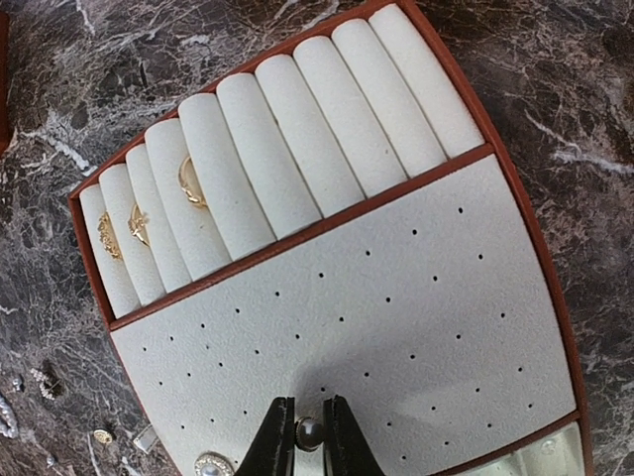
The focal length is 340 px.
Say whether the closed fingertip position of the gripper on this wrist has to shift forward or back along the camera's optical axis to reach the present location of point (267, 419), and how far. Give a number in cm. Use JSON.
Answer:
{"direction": "back", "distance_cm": 1.9}

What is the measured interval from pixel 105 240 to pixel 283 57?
93mm

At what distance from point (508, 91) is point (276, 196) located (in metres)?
0.093

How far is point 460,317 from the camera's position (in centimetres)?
8.7

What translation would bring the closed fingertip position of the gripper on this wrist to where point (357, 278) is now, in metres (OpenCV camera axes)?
(0.013, -0.041, 0.000)

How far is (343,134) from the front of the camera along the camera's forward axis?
9.7 centimetres

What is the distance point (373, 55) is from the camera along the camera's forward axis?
94mm

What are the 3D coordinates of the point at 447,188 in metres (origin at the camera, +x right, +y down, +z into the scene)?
(0.038, -0.014, 0.088)

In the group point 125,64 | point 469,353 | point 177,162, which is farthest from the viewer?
point 125,64

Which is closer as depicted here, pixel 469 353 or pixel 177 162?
pixel 469 353

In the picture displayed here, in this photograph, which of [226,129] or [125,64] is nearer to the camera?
[226,129]

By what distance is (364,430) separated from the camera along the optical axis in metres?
0.094

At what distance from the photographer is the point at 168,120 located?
4.24 inches

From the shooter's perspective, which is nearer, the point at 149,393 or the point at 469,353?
the point at 469,353

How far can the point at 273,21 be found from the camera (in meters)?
0.124

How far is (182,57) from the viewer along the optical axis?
135mm

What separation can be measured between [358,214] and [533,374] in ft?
0.240

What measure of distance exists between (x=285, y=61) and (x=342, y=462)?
11.2cm

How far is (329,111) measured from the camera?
98 millimetres

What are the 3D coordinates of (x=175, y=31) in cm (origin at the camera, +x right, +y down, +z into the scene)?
(-6.5, -10.1, 13.6)

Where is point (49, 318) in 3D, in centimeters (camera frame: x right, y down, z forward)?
(-15.6, 4.8, 16.0)

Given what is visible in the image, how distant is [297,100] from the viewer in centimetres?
9.9

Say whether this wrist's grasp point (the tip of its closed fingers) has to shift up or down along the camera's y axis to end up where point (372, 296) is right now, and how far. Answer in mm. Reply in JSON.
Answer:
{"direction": "up", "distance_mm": 36}

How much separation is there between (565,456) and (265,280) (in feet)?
0.466

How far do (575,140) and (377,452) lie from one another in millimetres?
131

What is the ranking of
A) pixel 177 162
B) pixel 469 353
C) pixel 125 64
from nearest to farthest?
pixel 469 353 < pixel 177 162 < pixel 125 64

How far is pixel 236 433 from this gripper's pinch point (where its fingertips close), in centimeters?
3.2
